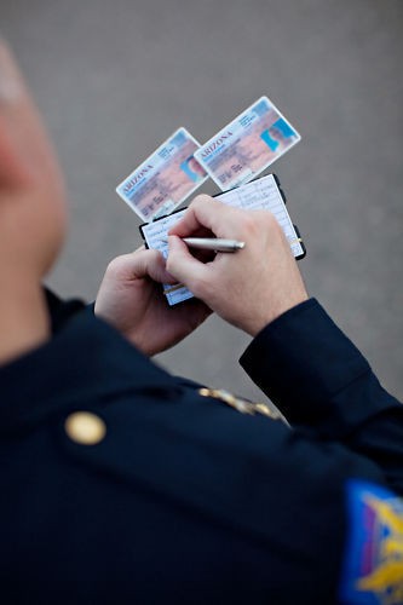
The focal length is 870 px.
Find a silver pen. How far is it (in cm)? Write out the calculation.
Pixel: (212, 243)
Edges: (162, 240), (243, 246)
Apparent size = √((243 − 162)² + (246 − 240)²) = 81 px
Physical size ≈ 7.3 cm
Depth = focal length × physical size ÷ apparent size = 870 × 7.3 ÷ 81 = 78.4 cm
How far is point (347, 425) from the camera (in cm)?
71.8
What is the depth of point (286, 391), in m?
0.75
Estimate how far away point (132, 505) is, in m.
0.59
